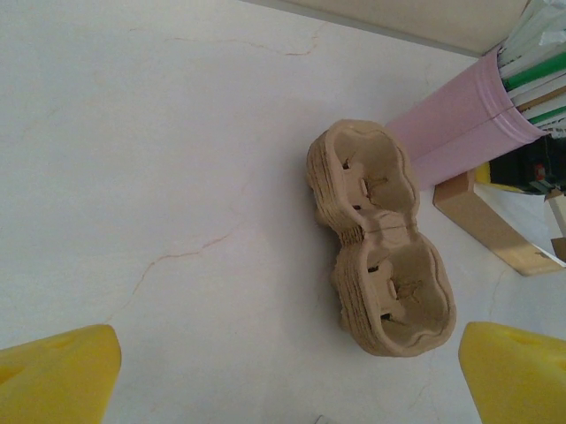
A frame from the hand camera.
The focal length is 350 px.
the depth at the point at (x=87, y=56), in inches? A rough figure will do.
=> 12 inches
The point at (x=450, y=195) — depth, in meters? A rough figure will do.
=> 0.45 meters
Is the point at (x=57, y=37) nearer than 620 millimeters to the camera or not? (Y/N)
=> Y
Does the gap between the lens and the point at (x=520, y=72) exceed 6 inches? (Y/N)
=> Y
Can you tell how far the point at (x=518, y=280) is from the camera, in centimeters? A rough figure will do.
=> 51 centimeters
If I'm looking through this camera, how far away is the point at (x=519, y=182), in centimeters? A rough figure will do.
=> 42 centimeters
